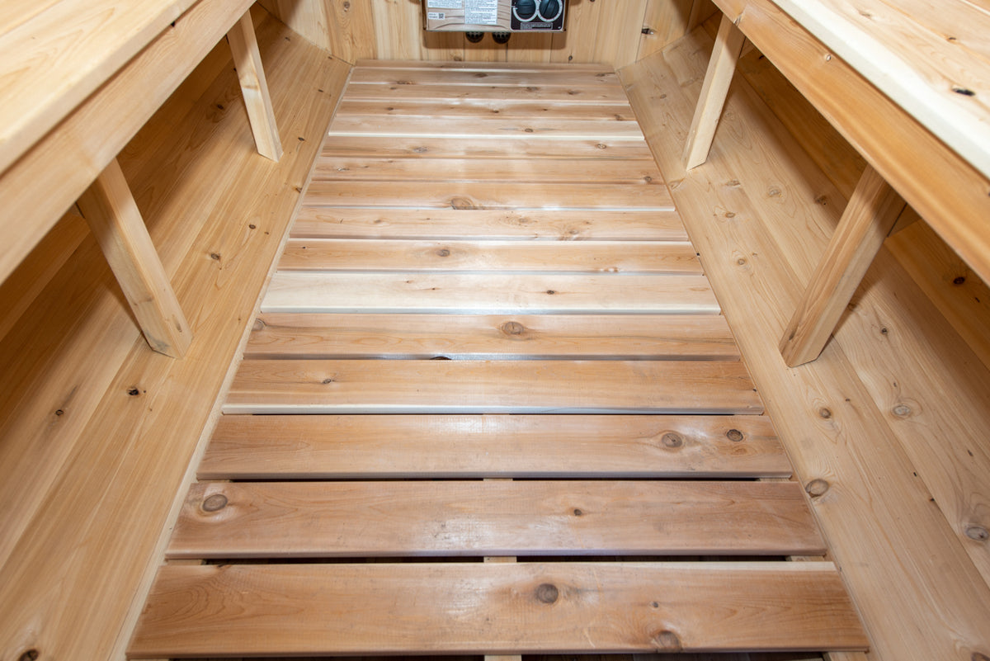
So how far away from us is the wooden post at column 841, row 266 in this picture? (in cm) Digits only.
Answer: 94.2
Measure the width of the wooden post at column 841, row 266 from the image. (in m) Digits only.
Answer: 0.056
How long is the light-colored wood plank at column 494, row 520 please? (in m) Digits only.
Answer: 0.758
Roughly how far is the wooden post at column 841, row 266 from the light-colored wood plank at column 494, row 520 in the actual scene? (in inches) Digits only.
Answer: 21.2
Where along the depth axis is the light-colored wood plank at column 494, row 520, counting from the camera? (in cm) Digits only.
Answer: 89.2
